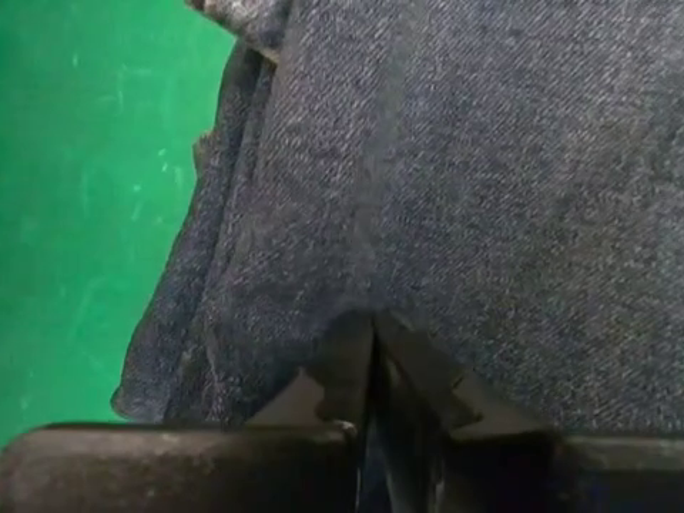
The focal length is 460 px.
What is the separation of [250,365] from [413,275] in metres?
0.042

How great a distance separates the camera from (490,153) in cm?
10.5

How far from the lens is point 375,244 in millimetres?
104

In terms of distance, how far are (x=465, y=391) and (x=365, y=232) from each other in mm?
44

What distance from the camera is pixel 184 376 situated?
0.352 ft

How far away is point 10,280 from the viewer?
13.1 cm

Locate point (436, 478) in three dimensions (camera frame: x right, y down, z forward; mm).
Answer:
(13, 31, 64)

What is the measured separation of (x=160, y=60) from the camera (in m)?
0.122

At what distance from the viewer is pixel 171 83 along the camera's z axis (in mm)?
122

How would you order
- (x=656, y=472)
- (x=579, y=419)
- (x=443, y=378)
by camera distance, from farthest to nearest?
(x=579, y=419) → (x=443, y=378) → (x=656, y=472)

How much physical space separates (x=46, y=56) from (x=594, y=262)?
0.502ft

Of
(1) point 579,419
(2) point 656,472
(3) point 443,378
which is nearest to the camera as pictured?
(2) point 656,472

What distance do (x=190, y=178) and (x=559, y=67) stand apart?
9.3cm

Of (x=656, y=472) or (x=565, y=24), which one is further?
(x=565, y=24)

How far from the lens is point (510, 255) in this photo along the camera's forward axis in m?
0.103

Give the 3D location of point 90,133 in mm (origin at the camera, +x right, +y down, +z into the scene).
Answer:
(-71, -35, 126)

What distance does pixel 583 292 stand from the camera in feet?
0.334

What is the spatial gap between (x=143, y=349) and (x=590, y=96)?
11.8 centimetres

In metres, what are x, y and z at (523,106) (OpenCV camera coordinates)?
(0.040, -0.033, 0.105)

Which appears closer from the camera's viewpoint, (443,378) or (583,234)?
(443,378)

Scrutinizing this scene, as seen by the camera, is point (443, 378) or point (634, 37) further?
point (634, 37)

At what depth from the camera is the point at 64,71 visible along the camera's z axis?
0.126 m
